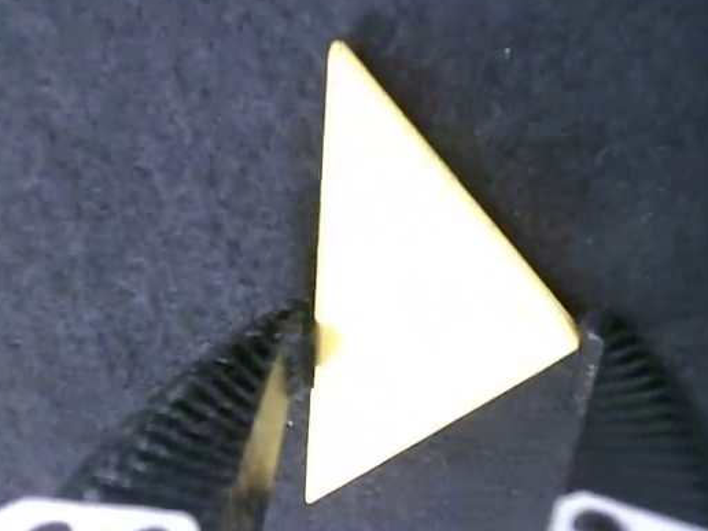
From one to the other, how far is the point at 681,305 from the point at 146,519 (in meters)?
0.098

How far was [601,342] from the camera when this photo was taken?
109 mm

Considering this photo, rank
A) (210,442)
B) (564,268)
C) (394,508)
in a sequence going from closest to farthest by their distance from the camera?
(210,442) < (564,268) < (394,508)

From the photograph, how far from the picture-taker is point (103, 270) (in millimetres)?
120

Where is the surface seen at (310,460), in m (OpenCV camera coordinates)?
(-0.009, 0.041, 0.135)

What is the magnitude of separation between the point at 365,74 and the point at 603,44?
0.121 feet

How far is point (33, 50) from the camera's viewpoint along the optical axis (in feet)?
0.324

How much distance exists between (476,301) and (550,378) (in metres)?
0.026

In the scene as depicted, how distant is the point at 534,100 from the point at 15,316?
0.107m

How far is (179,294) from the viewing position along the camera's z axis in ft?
0.399

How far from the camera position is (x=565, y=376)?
124 millimetres

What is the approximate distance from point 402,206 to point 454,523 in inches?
3.35

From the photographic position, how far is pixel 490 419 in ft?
0.440

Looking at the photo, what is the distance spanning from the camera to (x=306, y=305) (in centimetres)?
11.9

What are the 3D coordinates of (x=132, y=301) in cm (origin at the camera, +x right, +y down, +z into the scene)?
(-4.3, 0.7, 12.3)

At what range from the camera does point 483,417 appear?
0.134m

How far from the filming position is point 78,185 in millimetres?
111

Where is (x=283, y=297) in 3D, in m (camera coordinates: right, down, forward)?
(-0.014, 0.006, 0.120)

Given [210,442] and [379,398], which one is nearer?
[210,442]

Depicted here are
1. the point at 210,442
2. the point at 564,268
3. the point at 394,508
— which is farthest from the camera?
the point at 394,508

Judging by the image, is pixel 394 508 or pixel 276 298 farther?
pixel 394 508

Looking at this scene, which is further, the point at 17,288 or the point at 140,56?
the point at 17,288

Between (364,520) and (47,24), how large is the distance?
0.406 feet
